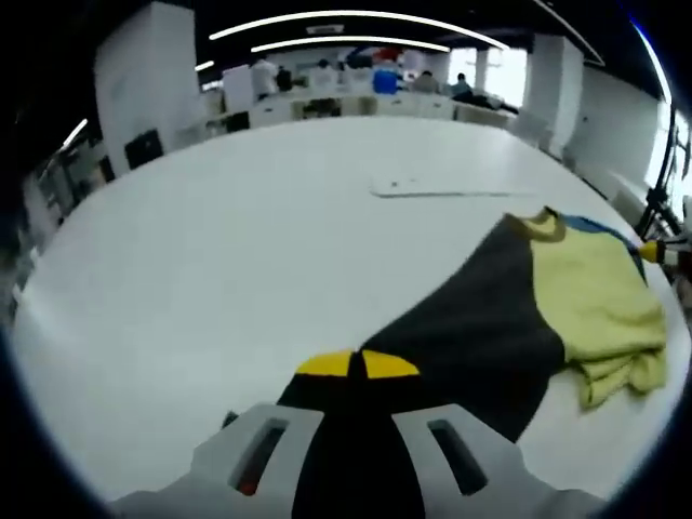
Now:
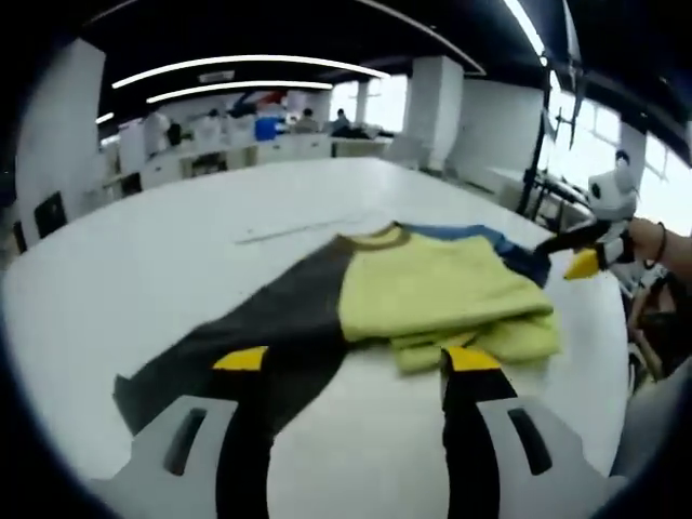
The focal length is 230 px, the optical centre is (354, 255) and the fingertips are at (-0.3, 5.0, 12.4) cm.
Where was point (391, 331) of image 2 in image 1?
[593, 353]
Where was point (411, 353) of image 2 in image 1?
[597, 383]
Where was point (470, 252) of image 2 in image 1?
[617, 259]
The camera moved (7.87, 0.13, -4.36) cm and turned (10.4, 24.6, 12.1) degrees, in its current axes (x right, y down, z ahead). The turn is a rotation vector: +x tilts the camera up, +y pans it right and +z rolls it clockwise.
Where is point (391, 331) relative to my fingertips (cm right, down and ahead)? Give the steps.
Match in image 1: (593, 353)
Lens distortion: too large to triangulate
Depth by eye ≈ 17.7 cm
Right of the camera ≈ 3.0 cm
Down from the camera ≈ 6.1 cm
From the fingertips = (right, down, depth) − fingertips = (3.0, 6.1, 17.7) − (-0.3, 5.0, 12.4) = (3.3, 1.1, 5.3) cm
If I closed now, would that point be between the fingertips? no
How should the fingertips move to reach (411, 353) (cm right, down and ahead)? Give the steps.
Match in image 1: (597, 383)
Lens distortion: too large to triangulate
Depth by eye ≈ 17.5 cm
Right of the camera ≈ 4.7 cm
Down from the camera ≈ 8.1 cm
From the fingertips = (right, down, depth) − fingertips = (4.7, 8.1, 17.5) − (-0.3, 5.0, 12.4) = (5.0, 3.1, 5.1) cm
If I closed now, would that point be between the fingertips? no
